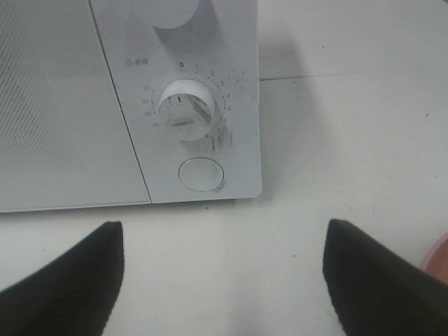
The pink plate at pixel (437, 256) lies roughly 17 centimeters from the fingertips.
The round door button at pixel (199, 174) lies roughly 15 centimeters from the fingertips.
